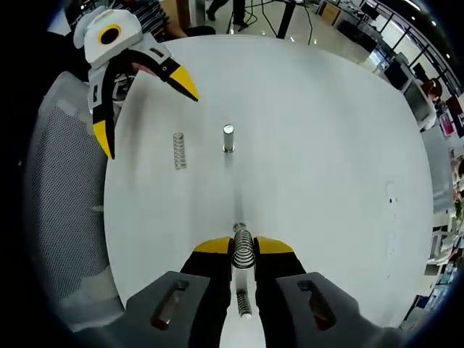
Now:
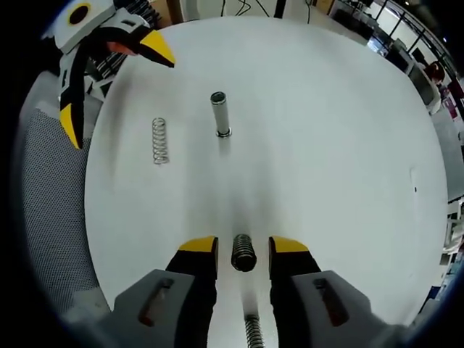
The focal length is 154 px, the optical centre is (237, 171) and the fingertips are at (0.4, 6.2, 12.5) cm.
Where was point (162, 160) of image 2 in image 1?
[180, 166]
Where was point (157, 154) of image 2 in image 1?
[177, 161]
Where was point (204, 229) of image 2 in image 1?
[210, 231]
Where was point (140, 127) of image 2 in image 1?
[159, 133]
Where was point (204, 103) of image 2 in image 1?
[215, 123]
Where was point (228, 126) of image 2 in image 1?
[232, 144]
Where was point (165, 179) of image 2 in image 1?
[183, 182]
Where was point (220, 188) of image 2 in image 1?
[223, 195]
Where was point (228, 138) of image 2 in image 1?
[231, 153]
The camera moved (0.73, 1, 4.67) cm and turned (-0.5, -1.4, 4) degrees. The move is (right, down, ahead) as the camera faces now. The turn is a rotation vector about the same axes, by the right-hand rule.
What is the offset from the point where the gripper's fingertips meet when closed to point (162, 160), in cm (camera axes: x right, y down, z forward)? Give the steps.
Match in image 1: (180, 166)
Lens distortion: too large to triangulate
Depth ~ 14.9 cm
Right of the camera ~ -8.0 cm
Down from the camera ~ -1.2 cm
From the fingertips = (right, down, depth) - fingertips = (-8.0, -1.2, 14.9) - (0.4, 6.2, 12.5) = (-8.4, -7.4, 2.4) cm
Is that point where the fingertips would close? no
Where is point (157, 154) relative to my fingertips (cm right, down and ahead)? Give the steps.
Match in image 1: (177, 161)
Lens distortion: too large to triangulate
Depth ~ 15.1 cm
Right of the camera ~ -8.7 cm
Down from the camera ~ -1.9 cm
From the fingertips = (right, down, depth) - fingertips = (-8.7, -1.9, 15.1) - (0.4, 6.2, 12.5) = (-9.1, -8.1, 2.6) cm
Is that point where the fingertips would close? no
